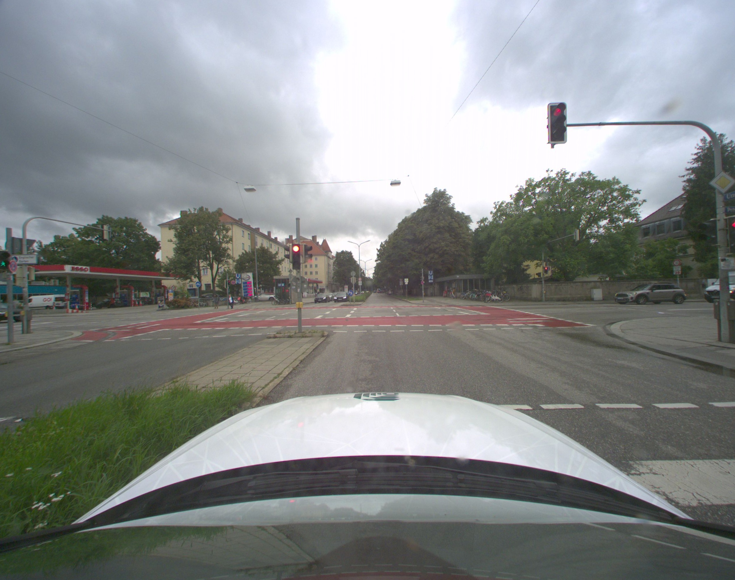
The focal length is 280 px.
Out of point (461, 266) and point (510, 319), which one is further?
point (461, 266)

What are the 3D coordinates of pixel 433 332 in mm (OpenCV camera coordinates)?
(2146, 1533, 9727)

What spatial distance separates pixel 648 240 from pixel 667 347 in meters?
44.2

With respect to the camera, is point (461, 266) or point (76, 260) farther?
point (76, 260)

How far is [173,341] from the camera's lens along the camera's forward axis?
32.0 feet

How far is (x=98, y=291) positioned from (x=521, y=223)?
8653 centimetres

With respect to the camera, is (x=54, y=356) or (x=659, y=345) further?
(x=54, y=356)

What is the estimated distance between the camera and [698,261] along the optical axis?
33.5 meters

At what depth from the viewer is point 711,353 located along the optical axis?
5908 millimetres

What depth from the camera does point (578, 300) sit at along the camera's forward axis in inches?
1011

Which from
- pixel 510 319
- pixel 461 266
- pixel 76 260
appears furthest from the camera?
pixel 76 260

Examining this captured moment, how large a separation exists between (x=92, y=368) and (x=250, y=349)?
3.33 m

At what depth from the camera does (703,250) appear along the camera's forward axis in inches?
1200

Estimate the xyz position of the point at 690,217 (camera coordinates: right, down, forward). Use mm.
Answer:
(36813, -8089, 31863)

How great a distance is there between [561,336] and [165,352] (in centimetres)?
1169

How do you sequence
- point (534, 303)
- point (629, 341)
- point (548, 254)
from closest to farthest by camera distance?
point (629, 341) < point (534, 303) < point (548, 254)

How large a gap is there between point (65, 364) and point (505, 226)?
29748 millimetres

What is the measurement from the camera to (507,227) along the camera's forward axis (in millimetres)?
25960

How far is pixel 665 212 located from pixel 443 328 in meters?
49.8

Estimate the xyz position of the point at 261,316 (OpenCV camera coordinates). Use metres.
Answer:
(-7.40, 1.85, 18.29)

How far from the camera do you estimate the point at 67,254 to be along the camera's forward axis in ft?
204

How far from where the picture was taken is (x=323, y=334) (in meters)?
8.97

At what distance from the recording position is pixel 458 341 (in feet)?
26.6
